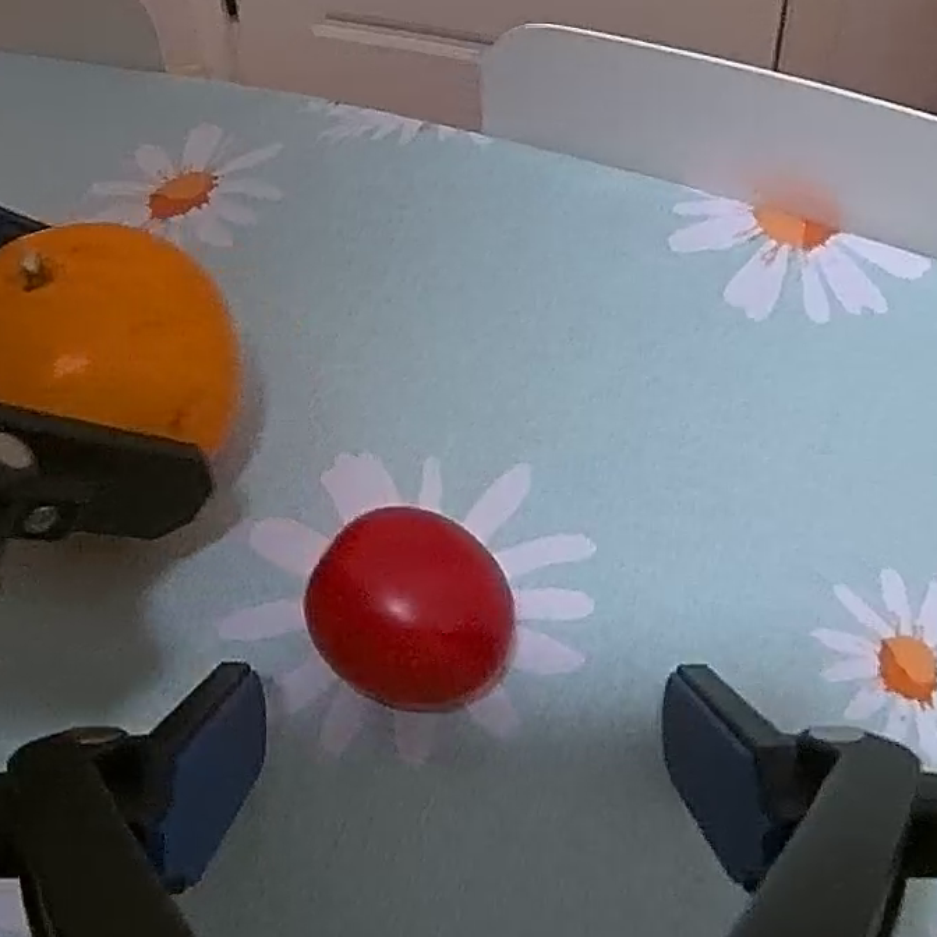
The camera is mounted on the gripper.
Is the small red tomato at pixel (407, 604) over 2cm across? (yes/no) Yes.
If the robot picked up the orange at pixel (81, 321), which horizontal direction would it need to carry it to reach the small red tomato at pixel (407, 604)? Right.
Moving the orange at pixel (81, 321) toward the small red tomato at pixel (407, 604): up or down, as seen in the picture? Down.
